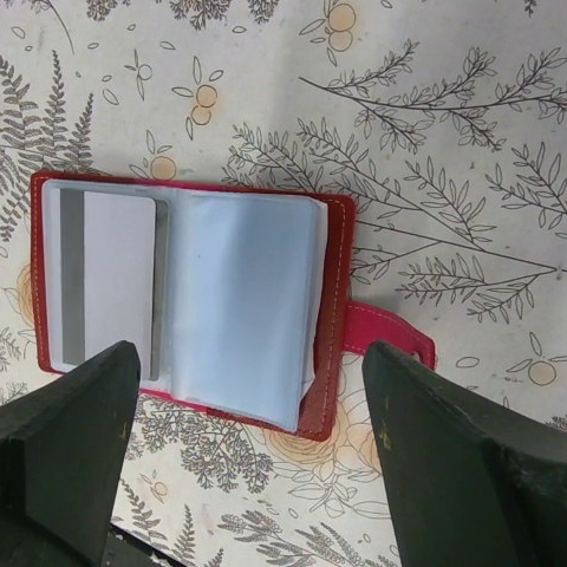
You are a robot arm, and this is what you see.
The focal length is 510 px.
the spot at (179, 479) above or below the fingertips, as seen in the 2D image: below
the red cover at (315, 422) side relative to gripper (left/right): right
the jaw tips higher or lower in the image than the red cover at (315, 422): higher
